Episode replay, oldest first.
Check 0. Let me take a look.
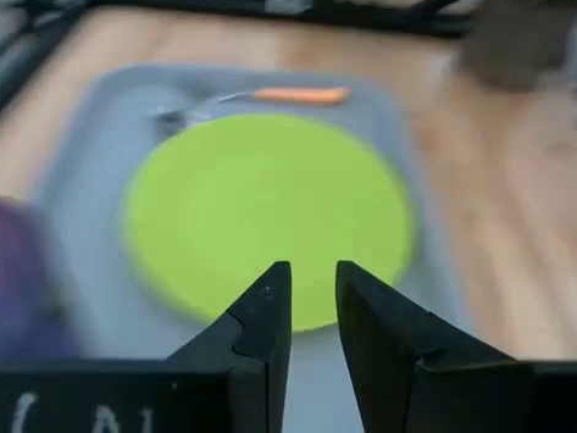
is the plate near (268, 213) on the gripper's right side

no

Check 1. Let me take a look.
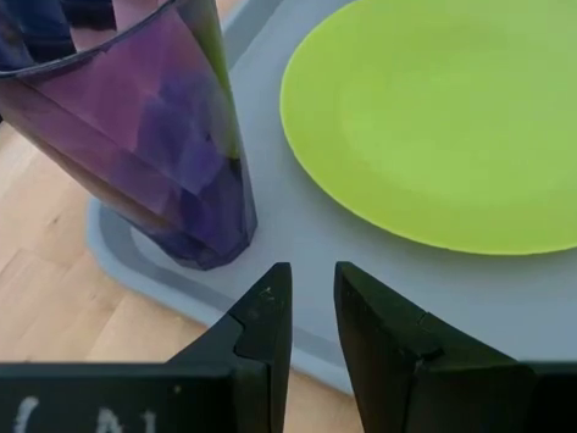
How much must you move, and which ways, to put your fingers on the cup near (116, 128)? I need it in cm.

left 6.1 centimeters / up 3.9 centimeters / forward 2.9 centimeters

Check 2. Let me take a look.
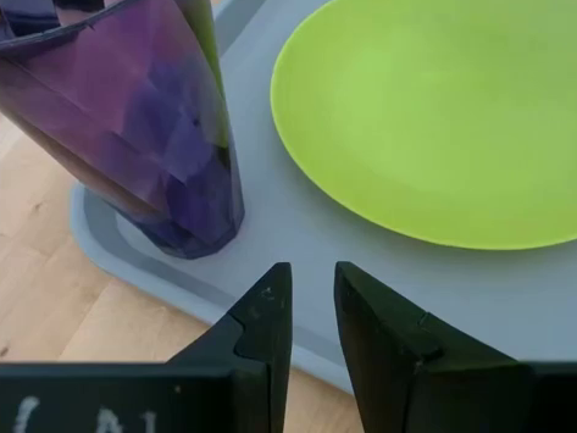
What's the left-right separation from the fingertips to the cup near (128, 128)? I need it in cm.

left 6.0 centimeters

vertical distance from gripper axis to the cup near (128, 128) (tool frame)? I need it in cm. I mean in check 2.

up 3.8 centimeters

